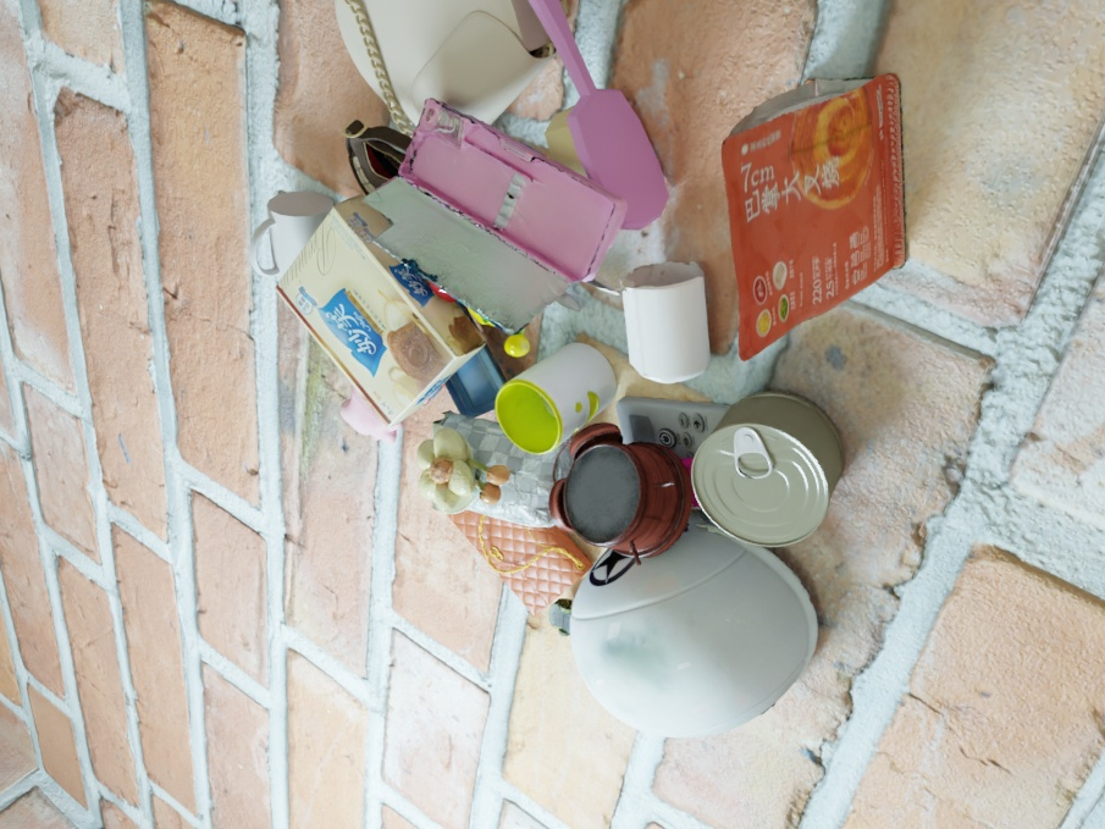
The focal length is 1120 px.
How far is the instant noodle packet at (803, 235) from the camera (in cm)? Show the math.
Opposite edges: (895, 75), (742, 360)
Real span parallel to the image plane ≈ 24.3 cm
Span in pixels = √((895 - 742)² + (360 - 75)²) = 323 px
Depth = focal length · real span / span in pixels = 1120 · 24.3 / 323 = 84.3 cm
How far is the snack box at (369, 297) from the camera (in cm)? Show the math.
Opposite edges: (314, 232), (439, 387)
Real span parallel to the image plane ≈ 21.5 cm
Span in pixels = √((439 - 314)² + (387 - 232)²) = 199 px
Depth = focal length · real span / span in pixels = 1120 · 21.5 / 199 = 121.0 cm
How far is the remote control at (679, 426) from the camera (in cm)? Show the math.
Opposite edges: (615, 405), (724, 415)
Real span parallel to the image plane ≈ 11.0 cm
Span in pixels = √((724 - 615)² + (415 - 405)²) = 109 px
Depth = focal length · real span / span in pixels = 1120 · 11.0 / 109 = 113.0 cm
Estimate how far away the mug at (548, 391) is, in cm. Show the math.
Opposite edges: (505, 432), (610, 364)
Real span parallel to the image plane ≈ 13.0 cm
Span in pixels = √((610 - 505)² + (432 - 364)²) = 125 px
Depth = focal length · real span / span in pixels = 1120 · 13.0 / 125 = 116.5 cm
